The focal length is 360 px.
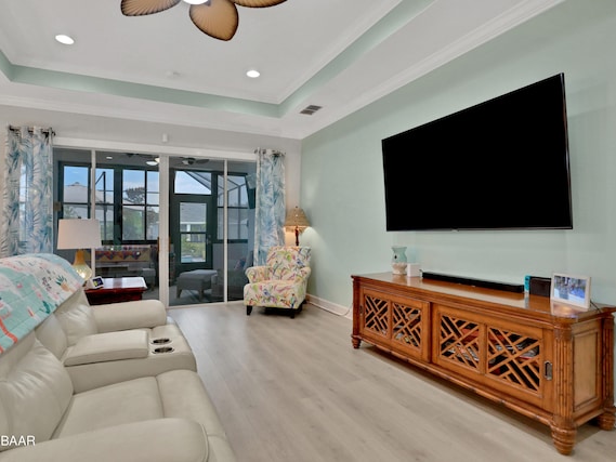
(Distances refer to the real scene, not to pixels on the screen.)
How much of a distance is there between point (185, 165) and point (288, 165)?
1.55 meters

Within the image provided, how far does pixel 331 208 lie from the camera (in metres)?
4.82

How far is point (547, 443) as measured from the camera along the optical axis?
1.92 m

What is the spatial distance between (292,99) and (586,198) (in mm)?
3193

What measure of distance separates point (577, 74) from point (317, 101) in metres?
2.48

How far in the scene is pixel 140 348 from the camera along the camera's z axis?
1.68m

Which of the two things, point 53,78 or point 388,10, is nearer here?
point 388,10

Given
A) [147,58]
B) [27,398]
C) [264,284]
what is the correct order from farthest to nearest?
[264,284], [147,58], [27,398]

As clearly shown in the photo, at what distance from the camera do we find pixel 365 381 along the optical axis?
2.62 meters

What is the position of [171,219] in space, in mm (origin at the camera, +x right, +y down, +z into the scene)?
(-1915, -166, 4938)

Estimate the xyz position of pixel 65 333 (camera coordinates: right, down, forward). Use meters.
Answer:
(-1.30, 0.55, 1.86)

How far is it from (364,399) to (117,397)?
1528 mm

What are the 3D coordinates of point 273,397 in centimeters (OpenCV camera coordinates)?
(-23, 110, 235)

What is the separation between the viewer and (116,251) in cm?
465

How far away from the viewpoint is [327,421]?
2076mm

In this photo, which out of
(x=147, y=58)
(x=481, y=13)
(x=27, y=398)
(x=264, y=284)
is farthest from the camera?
(x=264, y=284)

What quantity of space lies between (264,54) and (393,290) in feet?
8.46

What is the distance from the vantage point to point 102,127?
14.4 feet

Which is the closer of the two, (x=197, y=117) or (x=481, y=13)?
(x=481, y=13)

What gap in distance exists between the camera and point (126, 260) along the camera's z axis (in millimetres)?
4721

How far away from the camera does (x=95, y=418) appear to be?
49.8 inches

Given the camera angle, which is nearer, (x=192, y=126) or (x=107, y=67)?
(x=107, y=67)

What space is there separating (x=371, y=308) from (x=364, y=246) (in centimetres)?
109
